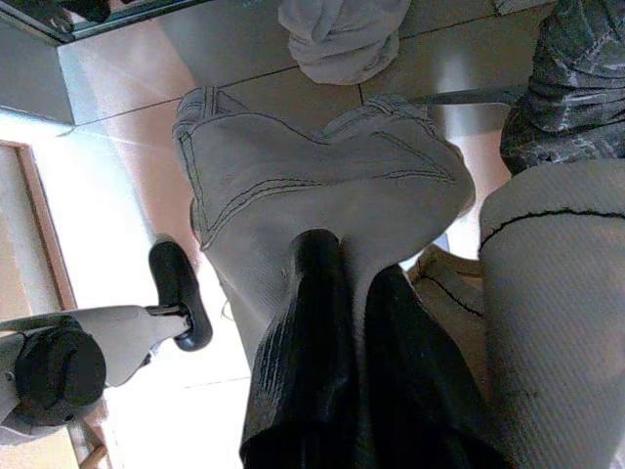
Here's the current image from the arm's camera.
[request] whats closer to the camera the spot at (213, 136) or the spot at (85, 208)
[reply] The spot at (213, 136) is nearer the lens.
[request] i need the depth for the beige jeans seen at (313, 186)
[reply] Estimated at 14.4 centimetres.
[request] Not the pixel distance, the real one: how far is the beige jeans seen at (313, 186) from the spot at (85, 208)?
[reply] Looks like 66.1 centimetres.
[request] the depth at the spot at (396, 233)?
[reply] I'd say 9.7 centimetres.
